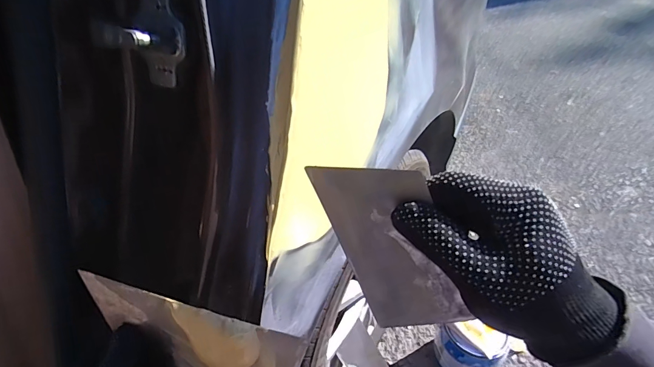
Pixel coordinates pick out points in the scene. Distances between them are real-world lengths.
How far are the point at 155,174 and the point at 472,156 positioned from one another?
1.639m

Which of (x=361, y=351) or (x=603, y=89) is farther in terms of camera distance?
(x=603, y=89)

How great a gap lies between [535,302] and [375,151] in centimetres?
24.0

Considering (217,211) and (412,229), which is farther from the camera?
(217,211)

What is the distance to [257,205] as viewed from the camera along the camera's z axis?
296 millimetres

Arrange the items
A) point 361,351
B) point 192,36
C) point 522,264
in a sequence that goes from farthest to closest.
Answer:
1. point 361,351
2. point 192,36
3. point 522,264

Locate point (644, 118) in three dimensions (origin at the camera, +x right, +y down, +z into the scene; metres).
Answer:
(1.789, -0.367, 2.028)

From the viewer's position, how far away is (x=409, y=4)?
401 millimetres

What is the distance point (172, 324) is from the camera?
25.7 cm

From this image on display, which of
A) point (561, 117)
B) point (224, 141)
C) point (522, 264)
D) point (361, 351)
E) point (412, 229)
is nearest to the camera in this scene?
point (522, 264)

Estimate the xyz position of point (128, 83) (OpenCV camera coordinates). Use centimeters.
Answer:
(-15.5, -7.8, 28.1)

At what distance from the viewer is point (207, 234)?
287mm

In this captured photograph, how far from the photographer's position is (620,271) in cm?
120.0

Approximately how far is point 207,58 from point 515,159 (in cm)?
173.5

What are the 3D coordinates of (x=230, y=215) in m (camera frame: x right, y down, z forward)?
(-0.078, 0.026, 0.290)

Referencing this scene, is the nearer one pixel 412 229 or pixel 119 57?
pixel 412 229

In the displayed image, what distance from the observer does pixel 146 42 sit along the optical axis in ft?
0.756

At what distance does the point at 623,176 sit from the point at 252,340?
74.96 inches

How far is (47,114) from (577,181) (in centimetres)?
182.4

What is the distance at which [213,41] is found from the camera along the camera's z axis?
0.244m

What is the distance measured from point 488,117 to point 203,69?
2041mm

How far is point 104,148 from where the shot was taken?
28.8 cm

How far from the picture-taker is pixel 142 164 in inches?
12.31
